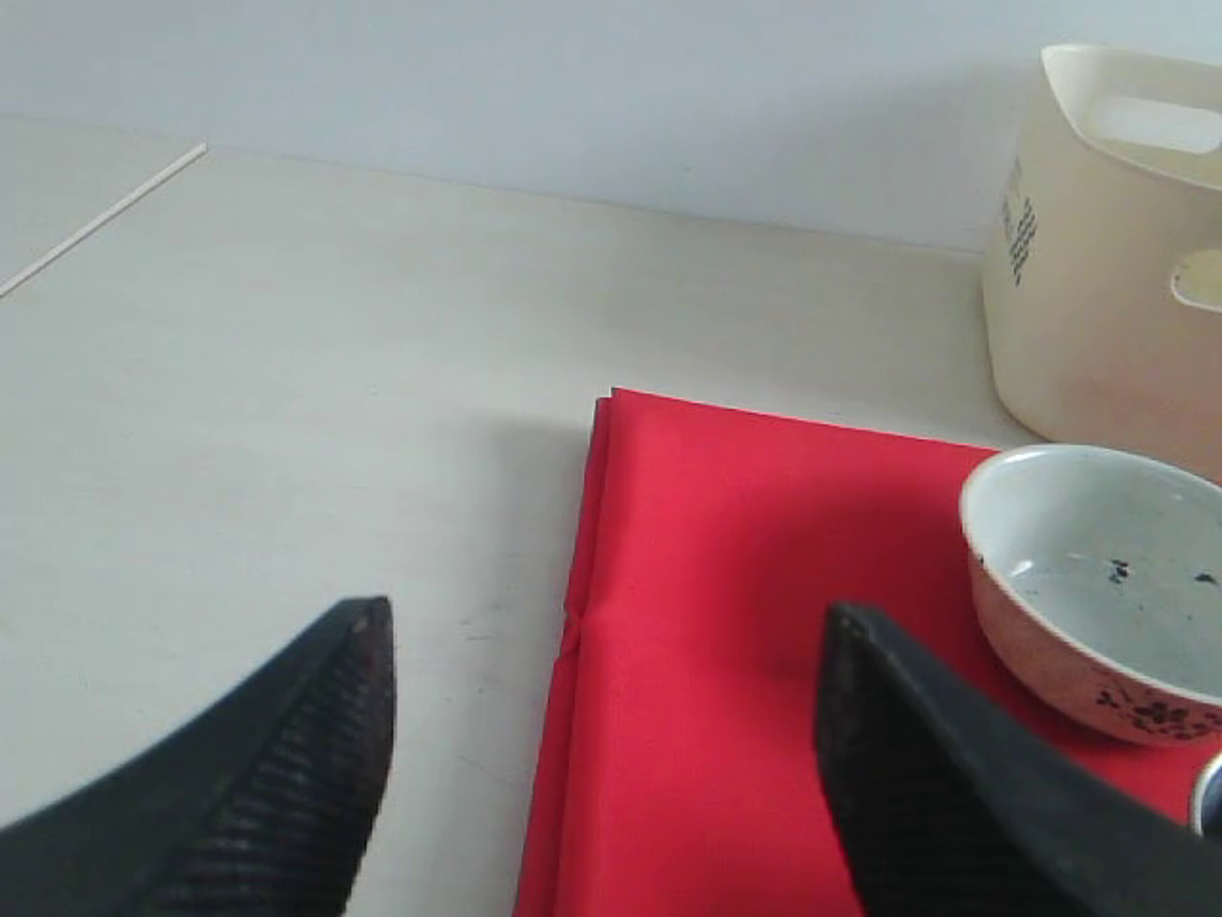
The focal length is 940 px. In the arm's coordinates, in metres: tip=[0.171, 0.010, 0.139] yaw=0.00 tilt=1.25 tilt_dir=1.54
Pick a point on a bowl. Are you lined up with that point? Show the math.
Bowl: pixel (1098, 583)
Spot straight below the gripper: below the picture
Offset right in the picture ≈ 0.202 m
Offset up in the picture ≈ 0.170 m
Picture right, in the arm's axes = (cos(yaw), sin(yaw)) = (cos(0.00), sin(0.00)) = (1.000, 0.000)
Picture up, in the arm's axes = (-sin(yaw), cos(yaw)) = (0.000, 1.000)
Move = offset right × picture right + offset up × picture up = 0.202 × (1.000, 0.000) + 0.170 × (0.000, 1.000) = (0.202, 0.170) m
Target = tip + move = (0.171, 0.010) + (0.202, 0.170) = (0.373, 0.180) m
Distance to move = √(0.202² + 0.170²) = 0.264 m
Lined up (within 0.02 m)? 0.264 ≥ 0.02, so no
